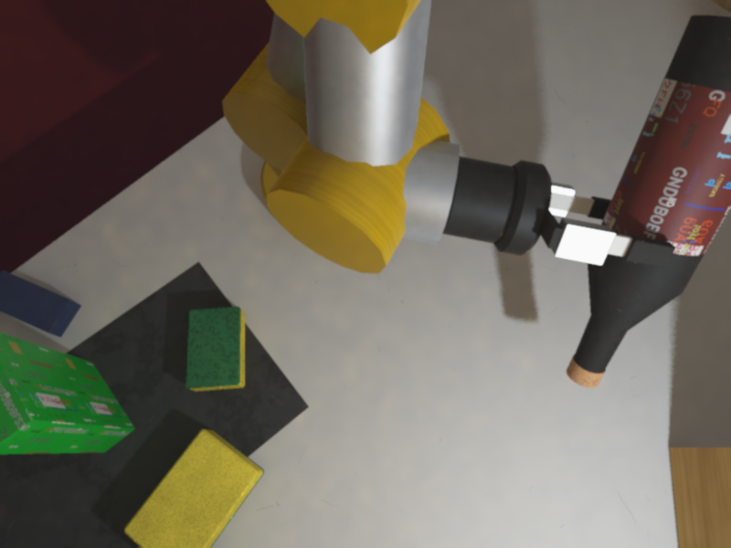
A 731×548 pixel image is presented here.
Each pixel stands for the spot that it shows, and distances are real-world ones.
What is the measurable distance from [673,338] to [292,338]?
44.4 centimetres

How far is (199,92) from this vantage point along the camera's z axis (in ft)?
3.319

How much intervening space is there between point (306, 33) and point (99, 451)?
0.455 meters

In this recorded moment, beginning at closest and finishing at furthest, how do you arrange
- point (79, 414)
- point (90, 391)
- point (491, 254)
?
point (79, 414) → point (90, 391) → point (491, 254)

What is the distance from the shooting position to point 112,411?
0.495m

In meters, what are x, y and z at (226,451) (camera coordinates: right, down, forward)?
(-0.138, 0.176, 0.476)

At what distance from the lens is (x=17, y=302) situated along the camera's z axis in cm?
53.7

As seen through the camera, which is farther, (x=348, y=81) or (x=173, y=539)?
(x=173, y=539)

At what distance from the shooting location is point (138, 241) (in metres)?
0.592

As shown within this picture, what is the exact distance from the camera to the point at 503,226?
0.363m

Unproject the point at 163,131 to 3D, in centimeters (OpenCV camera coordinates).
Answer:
(-42.6, -30.1, 101.2)

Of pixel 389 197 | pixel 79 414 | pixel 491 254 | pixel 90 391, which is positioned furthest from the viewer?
pixel 491 254

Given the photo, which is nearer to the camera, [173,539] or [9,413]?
[9,413]

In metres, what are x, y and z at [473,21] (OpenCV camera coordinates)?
(0.163, -0.380, 0.724)

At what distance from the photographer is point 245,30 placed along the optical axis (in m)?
0.985

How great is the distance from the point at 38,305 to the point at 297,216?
36.6cm

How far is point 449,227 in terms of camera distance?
0.372 metres

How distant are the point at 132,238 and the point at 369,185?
0.392m

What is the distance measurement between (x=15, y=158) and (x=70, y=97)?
0.459ft

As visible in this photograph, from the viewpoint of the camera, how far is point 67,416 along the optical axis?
40.2 centimetres

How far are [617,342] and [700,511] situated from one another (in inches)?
7.92

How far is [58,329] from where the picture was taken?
21.26 inches
